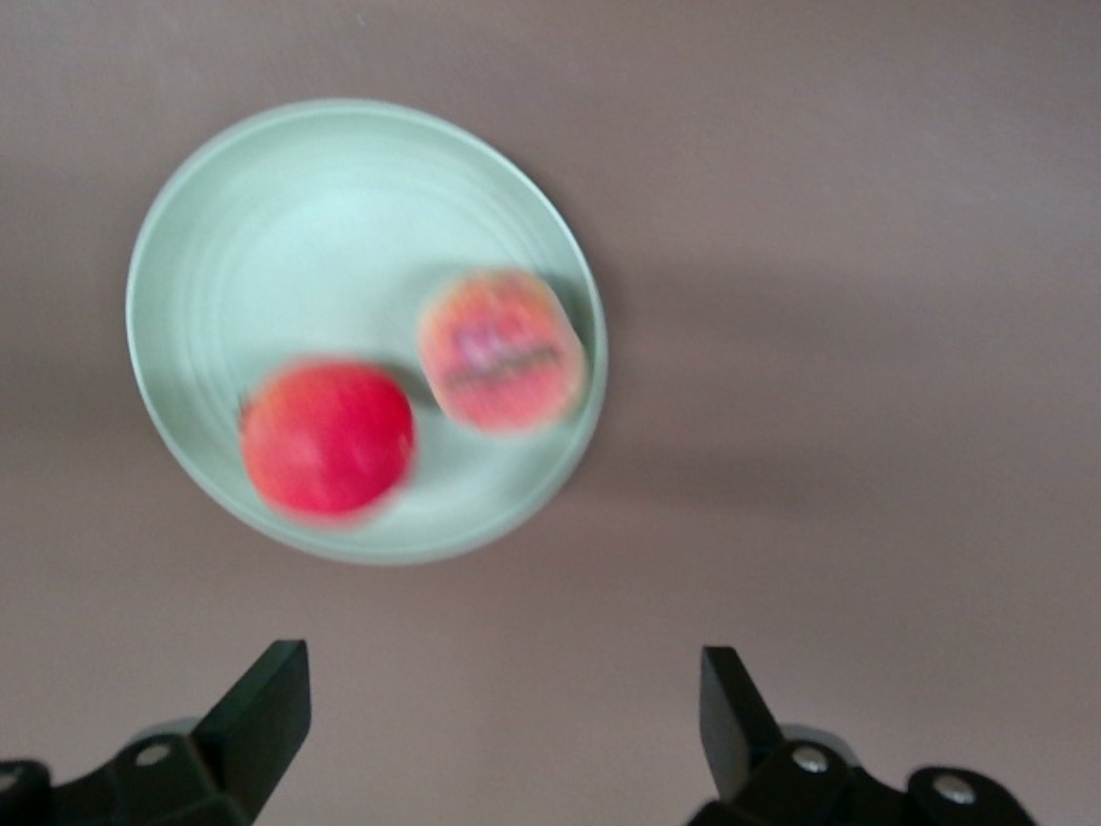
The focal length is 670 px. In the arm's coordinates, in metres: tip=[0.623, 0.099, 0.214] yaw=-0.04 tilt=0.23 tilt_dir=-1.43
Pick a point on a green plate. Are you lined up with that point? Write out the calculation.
Green plate: at (303, 236)
Going straight down, the gripper lands at: (513, 437)
Gap right in the image ≈ -0.100 m
Gap up in the image ≈ 0.086 m
Image right, in the arm's axes = (cos(yaw), sin(yaw)) = (cos(-0.04), sin(-0.04)) = (0.999, -0.040)
Image up, in the arm's axes = (-sin(yaw), cos(yaw)) = (0.040, 0.999)
Move = gap right × image right + gap up × image up = -0.100 × (0.999, -0.040) + 0.086 × (0.040, 0.999) = (-0.096, 0.090) m
Goal = tip + move = (0.623, 0.099) + (-0.096, 0.090) = (0.527, 0.189) m
Distance to move = √((-0.096)² + 0.090²) = 0.132 m
Lined up (within 0.02 m)? 0.132 ≥ 0.02, so no
